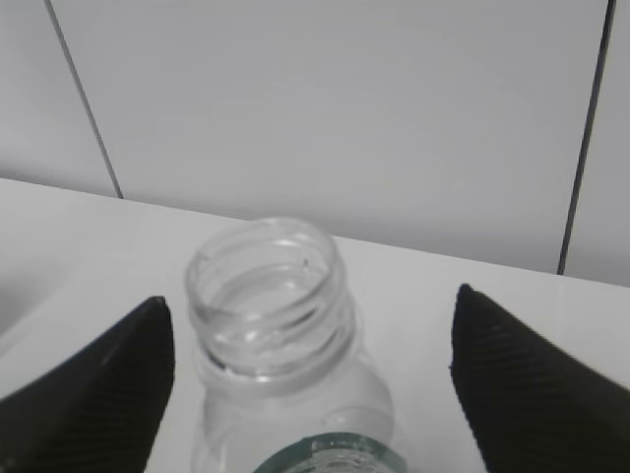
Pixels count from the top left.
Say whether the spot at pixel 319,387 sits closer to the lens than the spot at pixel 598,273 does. Yes.
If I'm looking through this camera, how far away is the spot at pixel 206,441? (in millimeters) 257 millimeters.
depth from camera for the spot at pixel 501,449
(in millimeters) 95 millimeters.
